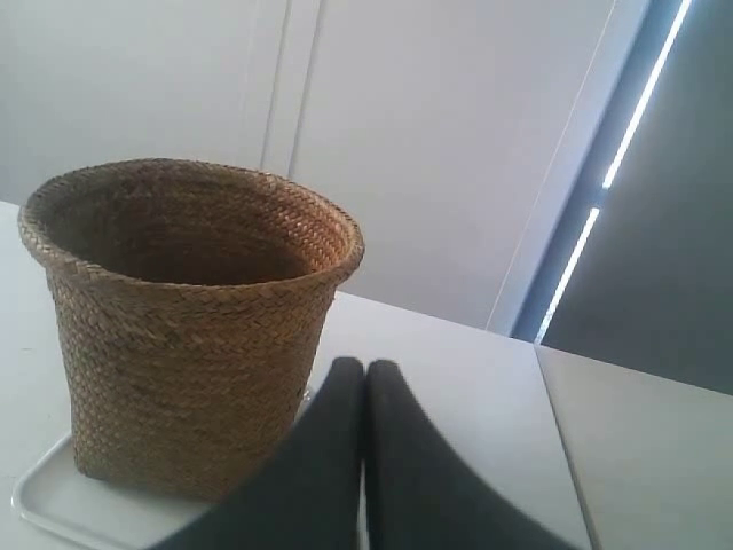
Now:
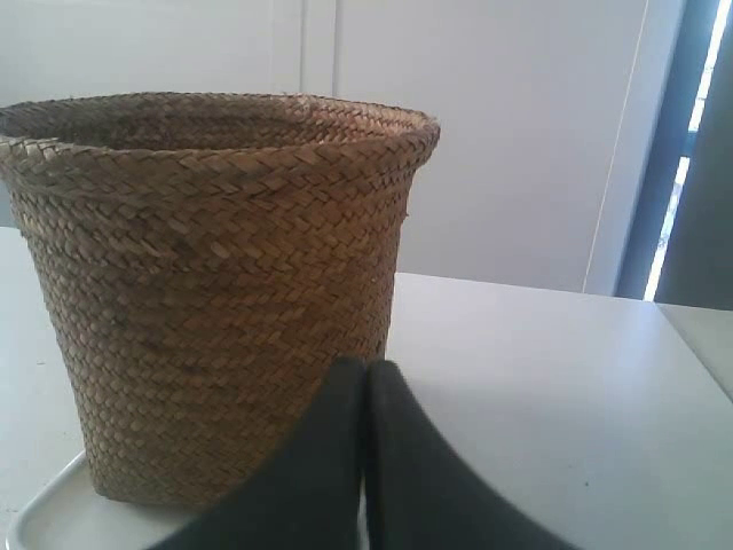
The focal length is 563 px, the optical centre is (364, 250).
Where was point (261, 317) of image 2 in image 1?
[218, 379]
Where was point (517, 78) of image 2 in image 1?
[466, 122]
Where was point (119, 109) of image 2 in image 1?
[123, 174]
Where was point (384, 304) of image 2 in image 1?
[307, 364]
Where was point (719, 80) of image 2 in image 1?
[632, 155]
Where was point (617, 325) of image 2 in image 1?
[498, 363]
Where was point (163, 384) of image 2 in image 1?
[142, 412]
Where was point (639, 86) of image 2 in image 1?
[567, 146]
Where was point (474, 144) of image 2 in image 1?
[421, 172]
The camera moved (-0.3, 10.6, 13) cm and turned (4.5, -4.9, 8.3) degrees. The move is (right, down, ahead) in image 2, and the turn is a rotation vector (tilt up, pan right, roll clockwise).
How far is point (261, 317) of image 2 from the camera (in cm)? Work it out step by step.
In image 1: (218, 379)
Lens distortion: small
With the camera's turn undone = (218, 379) rotated by (-4.5, 4.9, -8.3) degrees = (289, 440)
Disparity in y = 440 − 317 = 123 px
Pixels from centre = 440 − 250 = 190 px
Depth = (focal length × move down − pixels from centre × move ahead) ÷ disparity = (563 × 10.6 − 190 × 13) ÷ 123 = (5967.8 − 2470) ÷ 123 = 3497.8 ÷ 123 = 28.4 cm
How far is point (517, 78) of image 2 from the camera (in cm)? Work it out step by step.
In image 1: (466, 122)
Lens distortion: small
With the camera's turn undone = (466, 122) rotated by (-4.5, 4.9, -8.3) degrees = (498, 149)
Disparity in y = 149 − 78 = 71 px
Pixels from centre = 149 − 250 = -101 px
Depth = (focal length × move down − pixels from centre × move ahead) ÷ disparity = (563 × 10.6 − (-101) × 13) ÷ 71 = (5967.8 − (-1313)) ÷ 71 = 7280.8 ÷ 71 = 102.5 cm
